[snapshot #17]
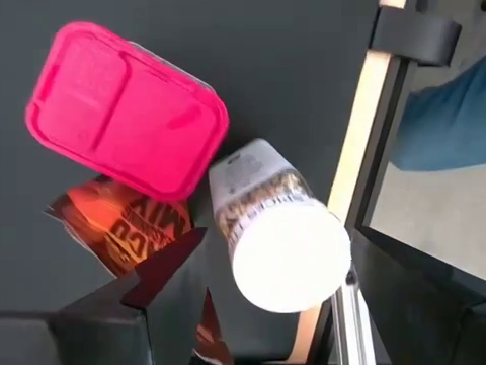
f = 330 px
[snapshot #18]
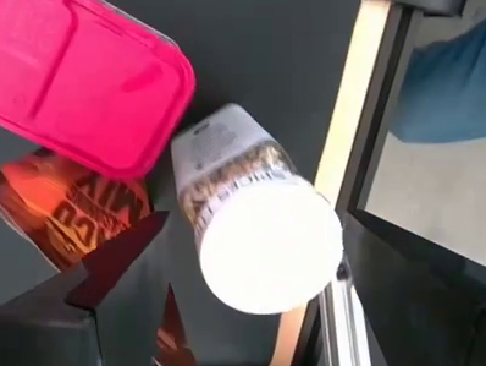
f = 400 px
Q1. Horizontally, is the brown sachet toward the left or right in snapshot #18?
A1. left

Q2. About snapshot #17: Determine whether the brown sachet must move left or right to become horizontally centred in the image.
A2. right

